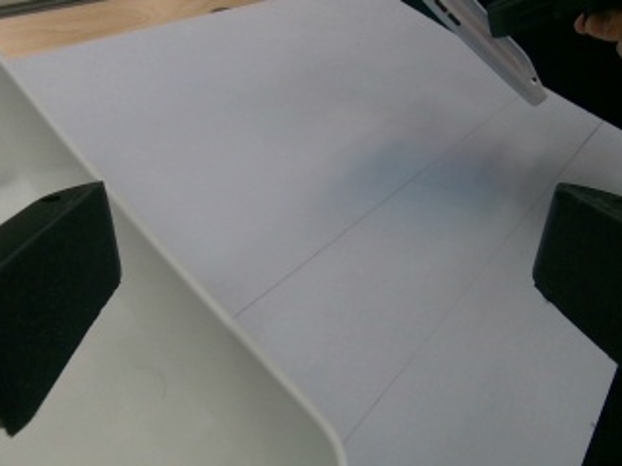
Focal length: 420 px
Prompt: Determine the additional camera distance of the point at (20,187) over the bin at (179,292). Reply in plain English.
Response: Relative to the camera, the point at (20,187) is deeper than the bin at (179,292) by 9.6 centimeters.

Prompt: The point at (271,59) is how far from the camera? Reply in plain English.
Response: By my estimate, the point at (271,59) is 44.1 centimeters from the camera.

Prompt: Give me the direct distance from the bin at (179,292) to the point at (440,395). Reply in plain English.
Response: Measured in 3D, the distance from the bin at (179,292) to the point at (440,395) is 17.4 centimeters.

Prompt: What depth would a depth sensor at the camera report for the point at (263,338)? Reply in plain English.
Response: The camera sees the point at (263,338) at a depth of 24.8 centimeters.

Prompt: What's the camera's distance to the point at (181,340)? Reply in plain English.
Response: Looking through the camera, the point at (181,340) is about 19.4 centimeters away.

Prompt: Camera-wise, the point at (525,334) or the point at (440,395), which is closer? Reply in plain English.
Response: Weighing the point at (525,334) against the point at (440,395) for camera distance, the nearer is the point at (440,395).

